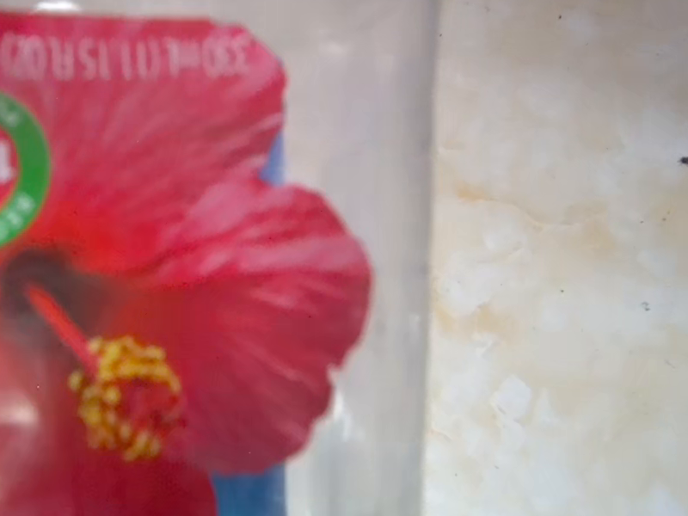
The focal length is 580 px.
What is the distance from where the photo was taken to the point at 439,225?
0.317 m

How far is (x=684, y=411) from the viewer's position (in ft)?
0.915

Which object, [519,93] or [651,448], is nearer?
[651,448]

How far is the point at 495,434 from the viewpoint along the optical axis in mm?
297

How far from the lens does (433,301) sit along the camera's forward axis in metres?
0.312

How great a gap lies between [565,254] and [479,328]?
48 millimetres

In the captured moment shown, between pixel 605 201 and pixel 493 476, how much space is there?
126 mm

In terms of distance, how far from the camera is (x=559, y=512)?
286 mm

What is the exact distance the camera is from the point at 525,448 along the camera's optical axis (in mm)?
293

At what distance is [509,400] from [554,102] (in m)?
0.132

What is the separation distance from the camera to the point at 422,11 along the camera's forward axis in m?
0.332

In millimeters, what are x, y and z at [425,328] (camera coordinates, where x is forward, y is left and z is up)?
(310, -36, -32)

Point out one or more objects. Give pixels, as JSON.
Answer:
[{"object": "bottle", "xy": [151, 290]}]

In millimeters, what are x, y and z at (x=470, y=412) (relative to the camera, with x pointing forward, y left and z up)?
(301, -54, -68)

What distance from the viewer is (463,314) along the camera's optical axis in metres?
0.308

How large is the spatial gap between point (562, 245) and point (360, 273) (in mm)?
250
